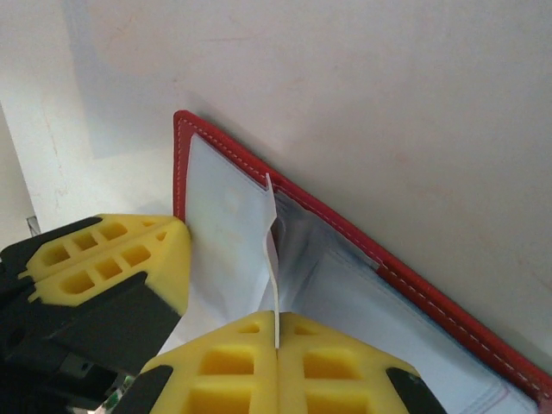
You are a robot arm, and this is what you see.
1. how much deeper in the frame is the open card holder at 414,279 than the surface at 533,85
2.9 cm
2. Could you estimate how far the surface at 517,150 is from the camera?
7.1 cm
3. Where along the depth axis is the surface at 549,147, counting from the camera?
6.7 cm
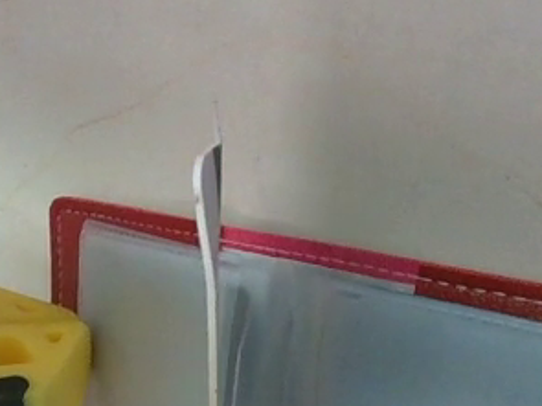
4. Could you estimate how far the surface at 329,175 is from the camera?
13.5 cm
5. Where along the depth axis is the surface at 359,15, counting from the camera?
13.0 cm
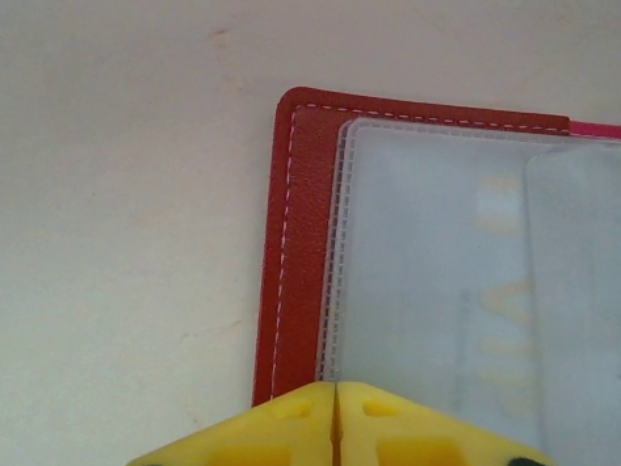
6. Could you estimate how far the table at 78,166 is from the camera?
10.6 cm
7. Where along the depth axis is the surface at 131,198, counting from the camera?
10.5 cm
